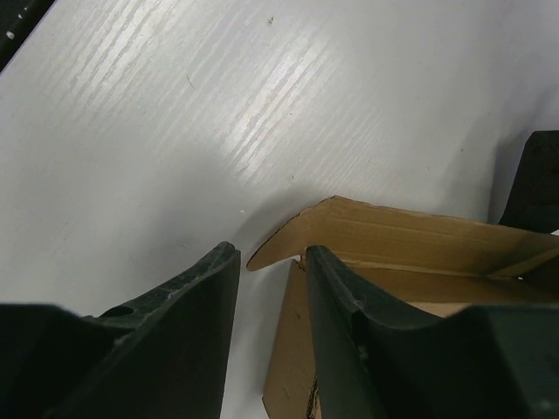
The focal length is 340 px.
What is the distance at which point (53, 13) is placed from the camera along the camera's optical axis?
136mm

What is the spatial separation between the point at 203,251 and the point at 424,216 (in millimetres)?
120

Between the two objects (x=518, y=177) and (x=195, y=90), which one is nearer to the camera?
(x=195, y=90)

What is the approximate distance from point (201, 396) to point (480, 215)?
8.51 inches

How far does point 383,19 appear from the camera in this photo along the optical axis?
0.172 meters

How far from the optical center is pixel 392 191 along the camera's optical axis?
0.199 metres

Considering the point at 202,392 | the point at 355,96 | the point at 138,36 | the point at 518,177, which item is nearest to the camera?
the point at 202,392

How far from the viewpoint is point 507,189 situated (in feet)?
0.732

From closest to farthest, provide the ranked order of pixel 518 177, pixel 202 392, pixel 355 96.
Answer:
pixel 202 392 < pixel 355 96 < pixel 518 177

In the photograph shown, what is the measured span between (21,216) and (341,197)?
152mm

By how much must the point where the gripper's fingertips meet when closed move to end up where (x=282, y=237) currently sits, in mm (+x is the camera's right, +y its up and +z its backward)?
(7, 2, -26)

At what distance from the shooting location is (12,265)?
0.158m

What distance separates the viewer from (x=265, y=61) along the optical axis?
162 mm

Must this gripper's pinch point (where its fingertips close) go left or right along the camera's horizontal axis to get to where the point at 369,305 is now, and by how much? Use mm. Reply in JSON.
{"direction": "right", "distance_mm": 24}

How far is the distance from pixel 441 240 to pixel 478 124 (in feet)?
0.252

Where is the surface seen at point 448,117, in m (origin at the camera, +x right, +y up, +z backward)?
(0.103, 0.053, -0.197)

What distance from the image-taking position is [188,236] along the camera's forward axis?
0.569 feet

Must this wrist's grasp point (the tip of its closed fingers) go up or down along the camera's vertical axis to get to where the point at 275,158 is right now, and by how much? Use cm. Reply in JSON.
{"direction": "up", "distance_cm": 4.4}

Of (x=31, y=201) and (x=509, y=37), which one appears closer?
(x=31, y=201)

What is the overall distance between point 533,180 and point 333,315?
176 mm

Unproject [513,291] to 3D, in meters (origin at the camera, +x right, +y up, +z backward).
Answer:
(0.150, -0.053, -0.206)

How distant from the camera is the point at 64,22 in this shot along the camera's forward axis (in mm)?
137

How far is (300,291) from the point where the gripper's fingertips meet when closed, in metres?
0.041

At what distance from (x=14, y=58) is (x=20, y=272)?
9.8 cm

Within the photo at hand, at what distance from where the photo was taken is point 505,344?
2.8cm

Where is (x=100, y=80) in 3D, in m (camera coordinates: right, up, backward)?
(-0.076, 0.055, -0.146)

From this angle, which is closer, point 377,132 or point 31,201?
point 31,201
